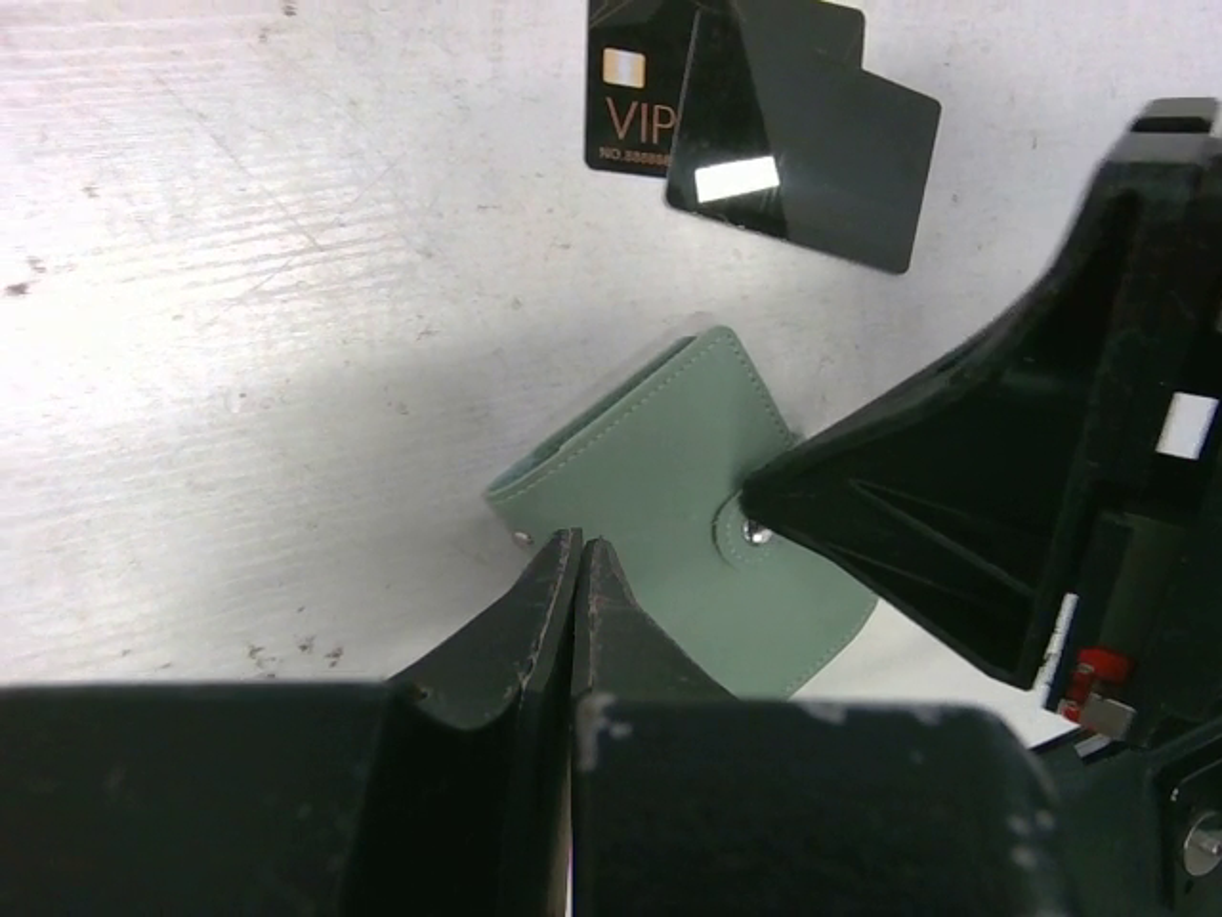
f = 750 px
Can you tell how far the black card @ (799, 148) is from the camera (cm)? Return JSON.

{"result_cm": 21}

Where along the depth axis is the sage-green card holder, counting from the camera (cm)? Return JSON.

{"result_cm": 20}

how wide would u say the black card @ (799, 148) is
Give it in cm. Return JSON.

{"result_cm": 5}

